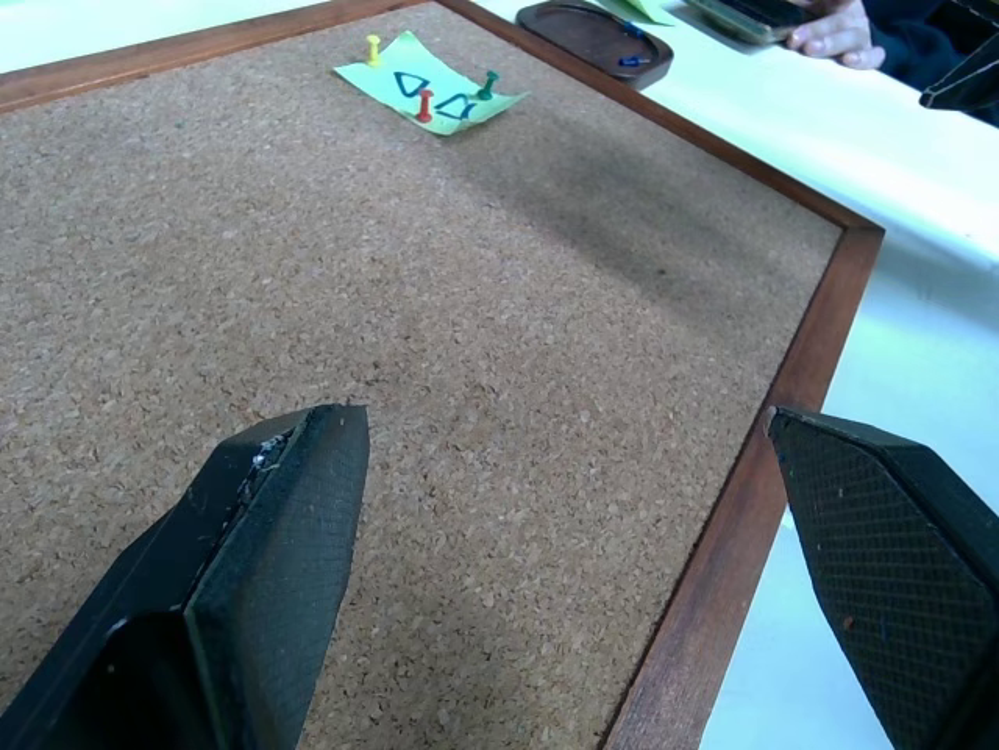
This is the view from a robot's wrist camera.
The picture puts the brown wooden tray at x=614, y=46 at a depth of 15.3 inches.
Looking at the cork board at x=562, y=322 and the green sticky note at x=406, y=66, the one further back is the green sticky note.
